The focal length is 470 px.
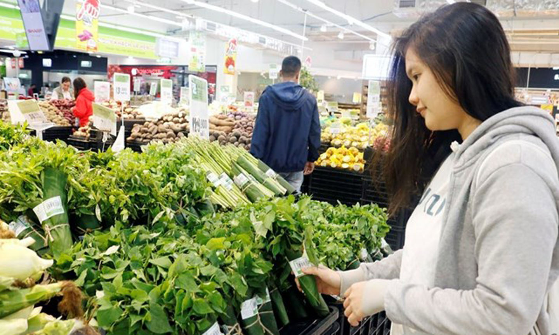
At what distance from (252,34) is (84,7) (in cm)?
707

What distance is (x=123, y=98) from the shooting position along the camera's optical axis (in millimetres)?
5145

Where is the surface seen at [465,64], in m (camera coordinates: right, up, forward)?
(0.42, 0.23, 1.05)

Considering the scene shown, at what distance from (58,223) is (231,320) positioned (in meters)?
0.64

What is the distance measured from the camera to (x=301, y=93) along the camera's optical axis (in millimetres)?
4250

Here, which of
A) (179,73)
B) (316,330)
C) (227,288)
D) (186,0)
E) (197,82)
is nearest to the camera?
(227,288)

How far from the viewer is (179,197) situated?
1.85m

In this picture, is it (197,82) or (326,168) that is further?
(326,168)

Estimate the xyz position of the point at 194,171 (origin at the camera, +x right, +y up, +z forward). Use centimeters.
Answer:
(-36, -2, 196)

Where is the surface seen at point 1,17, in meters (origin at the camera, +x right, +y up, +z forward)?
(-8.50, 4.60, 14.29)

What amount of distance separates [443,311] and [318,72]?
23.1 meters

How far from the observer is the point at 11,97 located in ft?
37.4

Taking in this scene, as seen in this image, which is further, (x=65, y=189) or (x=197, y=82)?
(x=197, y=82)

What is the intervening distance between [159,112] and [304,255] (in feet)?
20.3

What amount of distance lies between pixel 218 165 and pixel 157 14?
18.1m

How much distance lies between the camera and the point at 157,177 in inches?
69.6

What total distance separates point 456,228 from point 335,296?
66cm

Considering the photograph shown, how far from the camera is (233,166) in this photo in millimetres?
2609

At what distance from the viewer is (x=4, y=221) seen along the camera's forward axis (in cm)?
143

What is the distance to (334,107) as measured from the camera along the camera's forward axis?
1084cm

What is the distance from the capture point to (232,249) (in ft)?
4.28

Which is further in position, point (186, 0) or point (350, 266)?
point (186, 0)

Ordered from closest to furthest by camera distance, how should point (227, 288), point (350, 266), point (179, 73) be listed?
1. point (227, 288)
2. point (350, 266)
3. point (179, 73)
